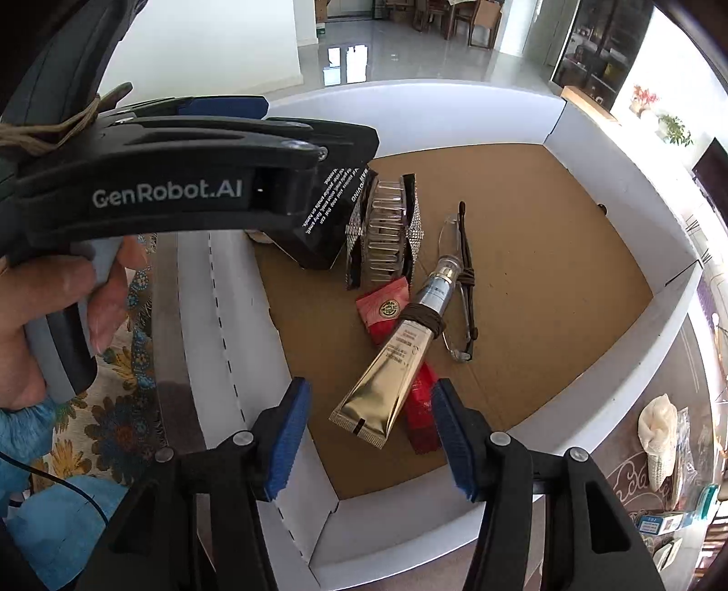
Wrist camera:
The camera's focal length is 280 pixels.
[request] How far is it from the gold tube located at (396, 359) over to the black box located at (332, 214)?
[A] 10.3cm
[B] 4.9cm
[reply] A
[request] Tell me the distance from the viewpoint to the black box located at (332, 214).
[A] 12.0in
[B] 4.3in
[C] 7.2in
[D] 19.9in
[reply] C
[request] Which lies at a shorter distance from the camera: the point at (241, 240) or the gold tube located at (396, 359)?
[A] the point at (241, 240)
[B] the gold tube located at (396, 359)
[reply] B
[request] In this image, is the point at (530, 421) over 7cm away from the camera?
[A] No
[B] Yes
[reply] B
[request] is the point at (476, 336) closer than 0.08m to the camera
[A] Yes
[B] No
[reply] B
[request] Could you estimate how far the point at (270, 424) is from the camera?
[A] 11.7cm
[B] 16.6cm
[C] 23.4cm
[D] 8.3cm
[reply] D
